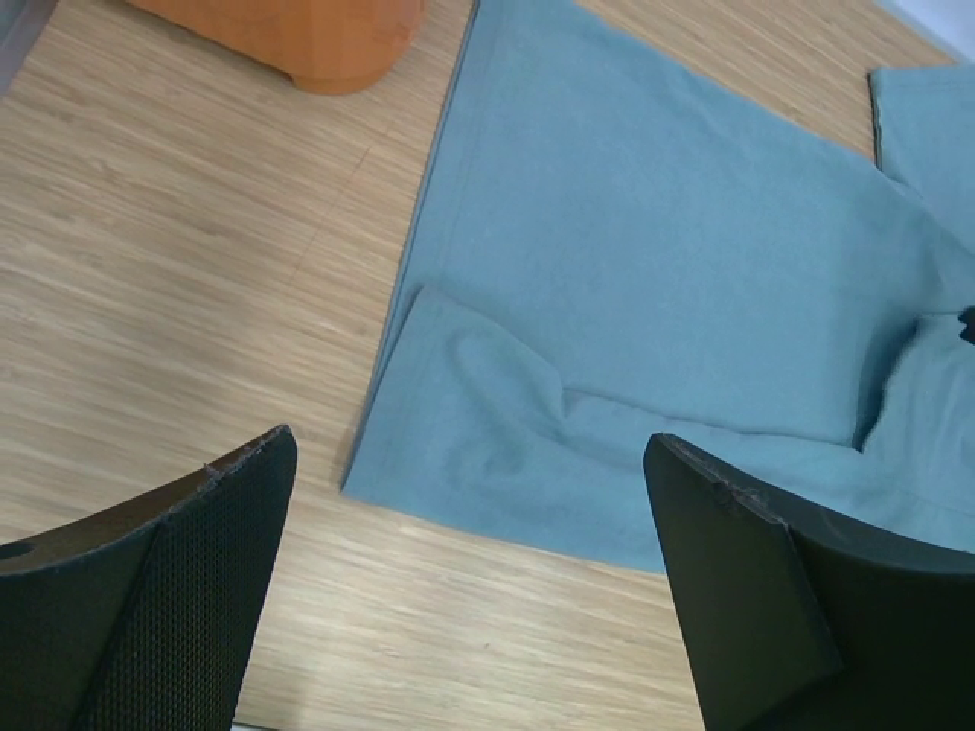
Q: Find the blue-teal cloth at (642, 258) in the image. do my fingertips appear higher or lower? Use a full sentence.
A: In the image, the fingertips appear lower than the blue-teal cloth at (642, 258).
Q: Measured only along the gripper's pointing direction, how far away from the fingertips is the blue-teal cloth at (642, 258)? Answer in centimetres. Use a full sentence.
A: In the pointing direction, the distance still to close between the jaws and the blue-teal cloth at (642, 258) is 25 centimeters.
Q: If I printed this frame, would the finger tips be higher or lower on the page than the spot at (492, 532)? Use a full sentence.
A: The finger tips are higher in the frame.
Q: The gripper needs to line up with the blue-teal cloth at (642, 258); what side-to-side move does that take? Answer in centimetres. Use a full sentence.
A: To line the gripper up with the blue-teal cloth at (642, 258), it needs to move 12 centimeters to the right.
